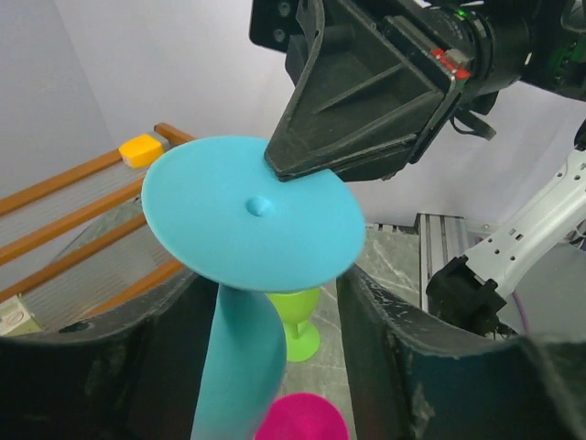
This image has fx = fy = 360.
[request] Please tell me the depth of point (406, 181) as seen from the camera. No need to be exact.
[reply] Measured from the camera, point (406, 181) is 72 cm away.
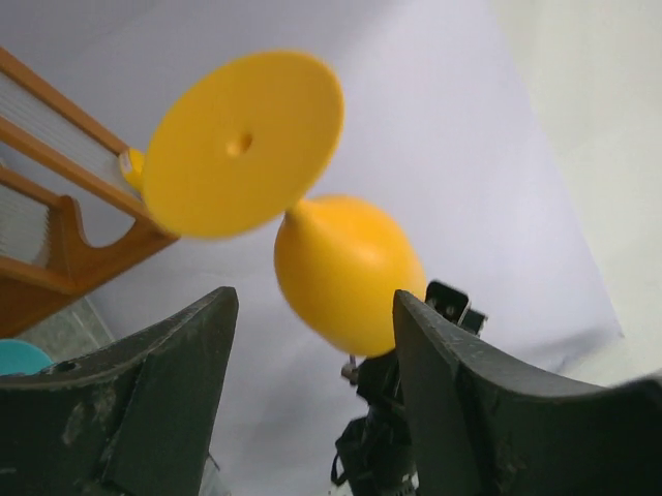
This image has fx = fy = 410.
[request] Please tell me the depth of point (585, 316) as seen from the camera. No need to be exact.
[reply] Measured from the camera, point (585, 316) is 81 cm away.
